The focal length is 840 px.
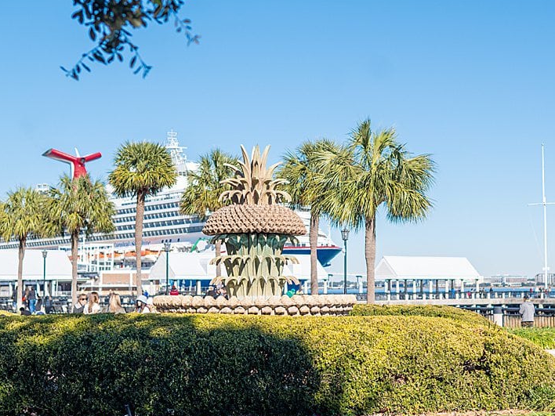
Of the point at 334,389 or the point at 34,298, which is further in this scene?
the point at 34,298

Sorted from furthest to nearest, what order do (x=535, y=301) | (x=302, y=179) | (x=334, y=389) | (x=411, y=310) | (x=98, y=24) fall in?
(x=535, y=301), (x=302, y=179), (x=411, y=310), (x=334, y=389), (x=98, y=24)

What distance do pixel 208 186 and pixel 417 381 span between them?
3137 centimetres

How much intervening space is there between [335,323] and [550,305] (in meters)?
39.7

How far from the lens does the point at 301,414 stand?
27.0 feet

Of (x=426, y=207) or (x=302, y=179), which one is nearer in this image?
(x=426, y=207)

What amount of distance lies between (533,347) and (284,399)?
2716 mm

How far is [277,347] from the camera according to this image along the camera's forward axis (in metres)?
8.25

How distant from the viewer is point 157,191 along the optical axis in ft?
141

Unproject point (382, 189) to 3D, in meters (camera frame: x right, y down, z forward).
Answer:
(3.19, -0.57, 25.31)

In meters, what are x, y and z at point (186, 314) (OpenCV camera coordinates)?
(-1.07, 1.25, 9.95)

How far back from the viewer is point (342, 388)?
8192 millimetres

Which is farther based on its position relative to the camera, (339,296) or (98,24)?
(339,296)

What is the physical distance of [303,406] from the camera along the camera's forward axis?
8212mm

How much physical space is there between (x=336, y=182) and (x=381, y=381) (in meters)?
18.2

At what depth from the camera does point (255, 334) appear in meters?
8.39

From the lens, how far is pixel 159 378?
27.0 ft

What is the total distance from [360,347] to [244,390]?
3.96 feet

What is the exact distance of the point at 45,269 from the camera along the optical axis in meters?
49.9

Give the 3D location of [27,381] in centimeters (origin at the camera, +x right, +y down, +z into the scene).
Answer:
(-246, 171, 848)

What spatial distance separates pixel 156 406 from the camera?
27.0 feet

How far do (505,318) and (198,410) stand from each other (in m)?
19.3

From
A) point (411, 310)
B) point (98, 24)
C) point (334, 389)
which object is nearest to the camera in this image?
point (98, 24)
